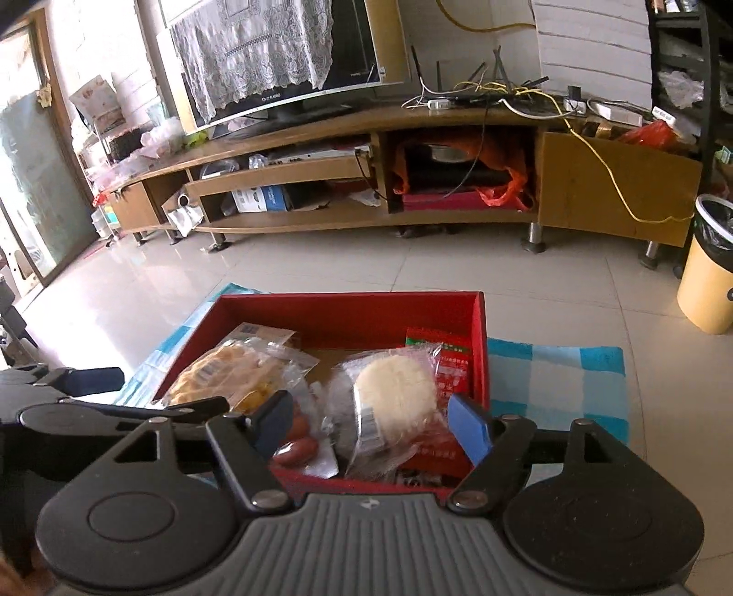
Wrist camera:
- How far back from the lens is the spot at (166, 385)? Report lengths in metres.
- 0.274m.
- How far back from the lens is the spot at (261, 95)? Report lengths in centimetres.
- 91.6cm.
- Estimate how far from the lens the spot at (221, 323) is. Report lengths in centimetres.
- 35.8cm.
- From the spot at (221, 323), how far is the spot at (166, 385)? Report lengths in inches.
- 4.1in.
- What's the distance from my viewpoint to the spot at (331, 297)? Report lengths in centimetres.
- 33.1cm.
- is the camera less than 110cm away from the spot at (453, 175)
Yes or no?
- Yes.
